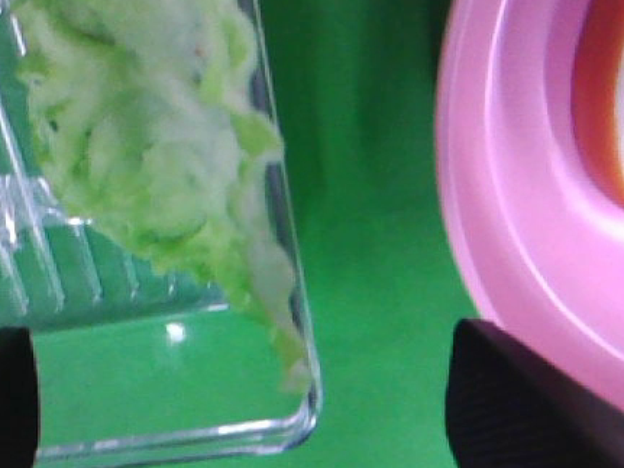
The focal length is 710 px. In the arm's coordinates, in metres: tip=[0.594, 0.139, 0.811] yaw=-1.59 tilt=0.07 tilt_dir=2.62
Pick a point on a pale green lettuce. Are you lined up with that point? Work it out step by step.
Pale green lettuce: at (157, 149)
Where the gripper would land: (244, 187)
Offset right in the image ≈ -0.022 m
Offset up in the image ≈ 0.013 m
Image right, in the arm's axes = (cos(yaw), sin(yaw)) = (cos(-1.59), sin(-1.59)) = (-0.019, -1.000)
Image up, in the arm's axes = (-sin(yaw), cos(yaw)) = (1.000, -0.019)
Move = offset right * image right + offset up * image up = -0.022 * (-0.019, -1.000) + 0.013 * (1.000, -0.019) = (0.013, 0.022) m
Target = tip + move = (0.594, 0.139) + (0.013, 0.022) = (0.607, 0.161) m
Length of the move = sqrt(0.013^2 + 0.022^2) = 0.026 m
Lined up (within 0.02 m)? 0.026 >= 0.02, so no
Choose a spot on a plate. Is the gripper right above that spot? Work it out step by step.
Plate: at (597, 287)
Where the gripper would land: (244, 187)
Offset right in the image ≈ 0.091 m
Offset up in the image ≈ -0.018 m
Image right, in the arm's axes = (cos(yaw), sin(yaw)) = (cos(-1.59), sin(-1.59)) = (-0.019, -1.000)
Image up, in the arm's axes = (-sin(yaw), cos(yaw)) = (1.000, -0.019)
Move = offset right * image right + offset up * image up = 0.091 * (-0.019, -1.000) + (-0.018) * (1.000, -0.019) = (-0.020, -0.091) m
Target = tip + move = (0.594, 0.139) + (-0.020, -0.091) = (0.574, 0.048) m
Length of the move = sqrt((-0.020)^2 + (-0.091)^2) = 0.093 m
Lined up (within 0.02 m)? 0.093 >= 0.02, so no
